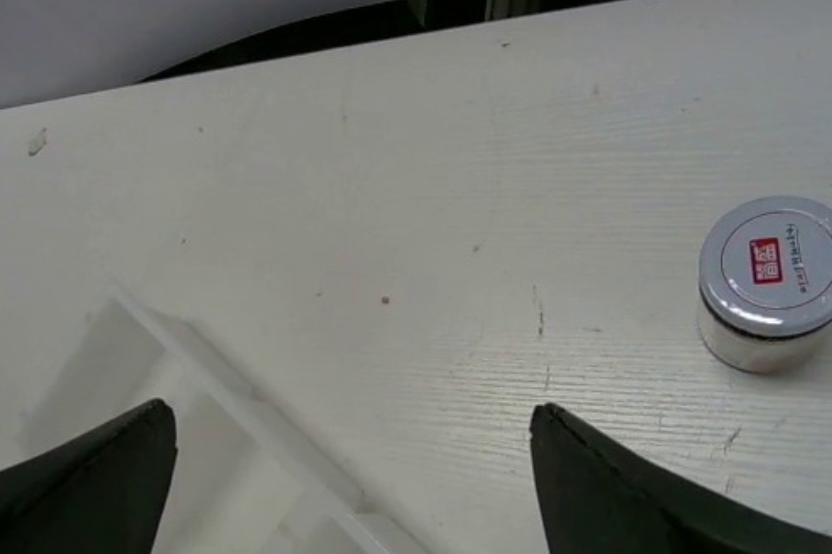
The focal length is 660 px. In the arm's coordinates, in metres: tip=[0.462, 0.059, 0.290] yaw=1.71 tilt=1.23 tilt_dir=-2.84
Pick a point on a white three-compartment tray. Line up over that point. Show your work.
White three-compartment tray: pixel (282, 553)
Spot straight below the gripper: (572, 500)
Offset right in the image ≈ -0.150 m
Offset up in the image ≈ -0.031 m
Image right, in the arm's axes = (cos(yaw), sin(yaw)) = (cos(1.71), sin(1.71)) = (-0.139, 0.990)
Image up, in the arm's axes = (-sin(yaw), cos(yaw)) = (-0.990, -0.139)
Move = offset right * image right + offset up * image up = -0.150 * (-0.139, 0.990) + (-0.031) * (-0.990, -0.139) = (0.052, -0.144) m
Target = tip + move = (0.462, 0.059) + (0.052, -0.144) = (0.514, -0.085) m
Distance to move = sqrt(0.052^2 + (-0.144)^2) = 0.153 m
Lined up to begin with (within 0.02 m)? 0.153 >= 0.02, so no
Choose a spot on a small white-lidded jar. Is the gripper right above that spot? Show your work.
Small white-lidded jar: pixel (780, 273)
Spot straight below the gripper: (572, 500)
Offset right in the image ≈ 0.112 m
Offset up in the image ≈ 0.084 m
Image right, in the arm's axes = (cos(yaw), sin(yaw)) = (cos(1.71), sin(1.71)) = (-0.139, 0.990)
Image up, in the arm's axes = (-sin(yaw), cos(yaw)) = (-0.990, -0.139)
Move = offset right * image right + offset up * image up = 0.112 * (-0.139, 0.990) + 0.084 * (-0.990, -0.139) = (-0.099, 0.099) m
Target = tip + move = (0.462, 0.059) + (-0.099, 0.099) = (0.363, 0.158) m
Distance to move = sqrt((-0.099)^2 + 0.099^2) = 0.140 m
Lined up (within 0.02 m)? 0.140 >= 0.02, so no
